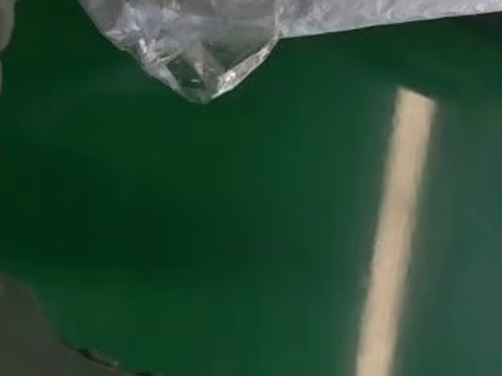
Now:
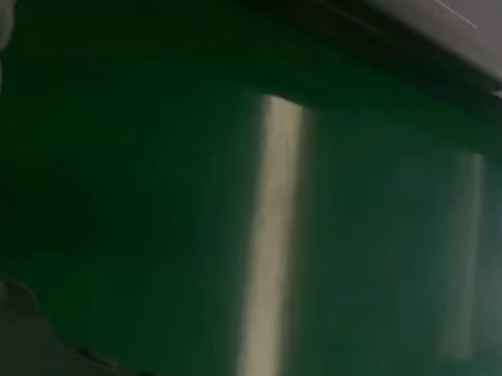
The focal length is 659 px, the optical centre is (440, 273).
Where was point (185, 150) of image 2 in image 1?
[309, 140]
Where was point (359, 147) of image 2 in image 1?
[498, 147]
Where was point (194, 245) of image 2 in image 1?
[311, 246]
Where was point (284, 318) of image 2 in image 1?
[402, 334]
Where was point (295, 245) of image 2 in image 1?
[420, 253]
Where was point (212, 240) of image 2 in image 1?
[331, 242]
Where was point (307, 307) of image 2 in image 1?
[428, 323]
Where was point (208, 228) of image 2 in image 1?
[327, 228]
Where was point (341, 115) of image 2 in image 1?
[480, 110]
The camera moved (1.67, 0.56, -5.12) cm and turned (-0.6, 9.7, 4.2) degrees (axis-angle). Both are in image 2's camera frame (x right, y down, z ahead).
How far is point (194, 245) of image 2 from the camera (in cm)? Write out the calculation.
Same point in image 1: (311, 246)
Lens distortion: small
Without the rotation = (311, 246) rotated by (0.6, -9.7, -4.2) degrees = (188, 252)
Shift in y = 252 - 245 = 7 px, too small to triangulate
Depth ≈ 35.2 cm
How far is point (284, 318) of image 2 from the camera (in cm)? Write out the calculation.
Same point in image 1: (402, 334)
Lens distortion: small
Without the rotation = (402, 334) rotated by (0.6, -9.7, -4.2) degrees = (293, 335)
Shift in y = 335 - 318 = 17 px
Pixels from centre = 335 - 273 = 62 px
Depth = (focal length · move down - pixels from centre · move ahead) / shift = (659 · 0.56 - 62 · (-5.12)) / 17 = (369.04 - (-317.44)) / 17 = 686.48 / 17 = 40.4 cm
